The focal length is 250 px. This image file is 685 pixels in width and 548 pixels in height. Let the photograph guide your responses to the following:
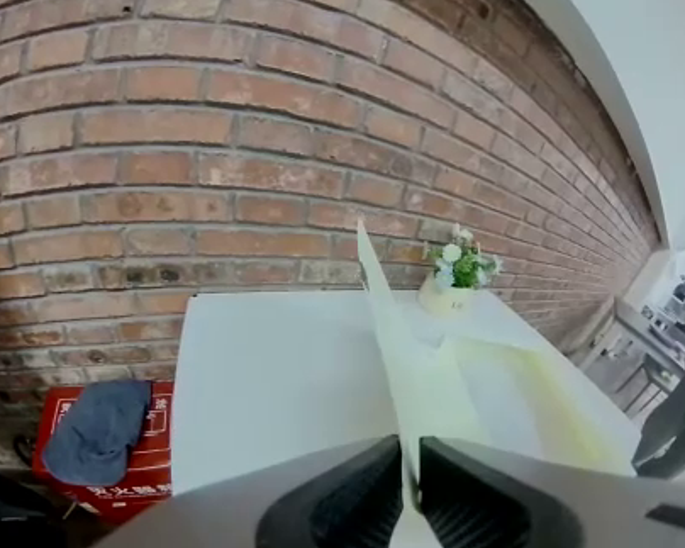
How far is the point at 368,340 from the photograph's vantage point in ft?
1.441

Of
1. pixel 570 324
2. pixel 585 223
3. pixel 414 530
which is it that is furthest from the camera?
pixel 570 324

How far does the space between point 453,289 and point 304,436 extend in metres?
0.407

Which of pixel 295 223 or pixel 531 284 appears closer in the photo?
pixel 295 223

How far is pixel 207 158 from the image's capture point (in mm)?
371

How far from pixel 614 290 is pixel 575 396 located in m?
2.112

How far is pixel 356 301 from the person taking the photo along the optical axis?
0.542 meters

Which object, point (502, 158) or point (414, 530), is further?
point (502, 158)

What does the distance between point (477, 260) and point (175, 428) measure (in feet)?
1.873

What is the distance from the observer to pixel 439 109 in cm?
42.5

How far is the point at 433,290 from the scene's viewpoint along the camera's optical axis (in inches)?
20.94

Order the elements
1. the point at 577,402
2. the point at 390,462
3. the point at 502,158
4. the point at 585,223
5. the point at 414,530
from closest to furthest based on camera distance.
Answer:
1. the point at 390,462
2. the point at 414,530
3. the point at 577,402
4. the point at 502,158
5. the point at 585,223

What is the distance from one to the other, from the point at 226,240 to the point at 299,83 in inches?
10.59

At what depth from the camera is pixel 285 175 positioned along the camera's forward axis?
0.420 metres

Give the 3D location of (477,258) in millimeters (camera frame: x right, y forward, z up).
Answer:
(280, 490, 39)

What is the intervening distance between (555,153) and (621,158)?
53.3 cm

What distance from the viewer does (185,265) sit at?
43.5 cm

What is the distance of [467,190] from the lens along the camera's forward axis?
53.3 centimetres

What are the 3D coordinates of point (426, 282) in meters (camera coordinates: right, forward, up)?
(0.189, 0.560, -0.017)

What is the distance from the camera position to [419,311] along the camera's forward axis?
0.548 m

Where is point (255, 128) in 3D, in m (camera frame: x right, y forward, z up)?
(-0.136, 0.371, 0.217)

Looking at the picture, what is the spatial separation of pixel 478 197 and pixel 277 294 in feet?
1.654

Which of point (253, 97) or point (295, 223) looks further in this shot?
point (295, 223)
